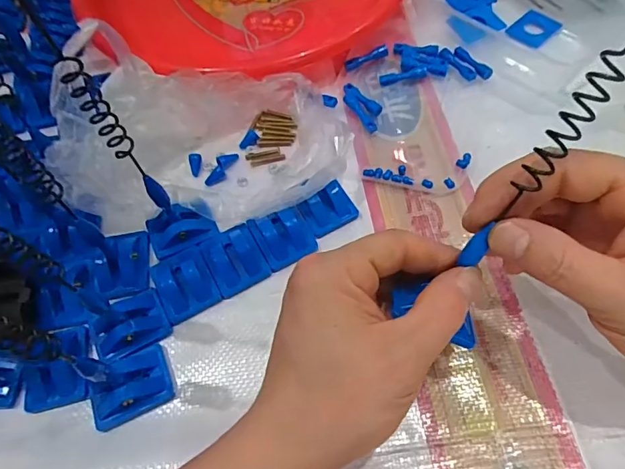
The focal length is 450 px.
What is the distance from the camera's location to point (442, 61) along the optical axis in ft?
1.188

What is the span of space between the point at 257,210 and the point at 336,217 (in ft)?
0.175

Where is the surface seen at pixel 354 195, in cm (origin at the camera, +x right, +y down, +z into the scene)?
(3.0, -2.8, 31.8)

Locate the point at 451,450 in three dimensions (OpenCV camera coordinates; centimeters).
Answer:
(7.2, 11.2, 23.2)

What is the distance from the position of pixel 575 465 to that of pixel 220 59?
38.3cm

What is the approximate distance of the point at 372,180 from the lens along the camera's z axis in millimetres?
320

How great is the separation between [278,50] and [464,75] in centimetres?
15.9

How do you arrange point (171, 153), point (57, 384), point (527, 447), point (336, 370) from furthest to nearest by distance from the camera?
point (171, 153) → point (57, 384) → point (527, 447) → point (336, 370)

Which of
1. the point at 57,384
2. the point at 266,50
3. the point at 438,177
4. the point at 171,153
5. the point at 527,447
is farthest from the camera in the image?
the point at 266,50

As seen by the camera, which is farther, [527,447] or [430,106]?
[430,106]

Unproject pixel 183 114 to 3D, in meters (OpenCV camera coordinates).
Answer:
(-0.092, -0.086, 0.332)

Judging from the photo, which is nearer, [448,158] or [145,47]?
[448,158]

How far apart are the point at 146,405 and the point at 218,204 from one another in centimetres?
13.0

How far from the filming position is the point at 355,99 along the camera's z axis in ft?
1.135

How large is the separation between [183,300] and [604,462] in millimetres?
246

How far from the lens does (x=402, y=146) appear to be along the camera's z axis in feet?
1.095

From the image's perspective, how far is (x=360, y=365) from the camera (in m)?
0.173

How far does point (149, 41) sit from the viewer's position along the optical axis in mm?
408

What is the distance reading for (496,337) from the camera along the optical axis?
257 mm

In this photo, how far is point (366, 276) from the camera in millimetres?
195

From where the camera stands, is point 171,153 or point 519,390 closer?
point 519,390

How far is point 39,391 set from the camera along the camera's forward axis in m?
0.266

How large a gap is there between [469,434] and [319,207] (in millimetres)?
161
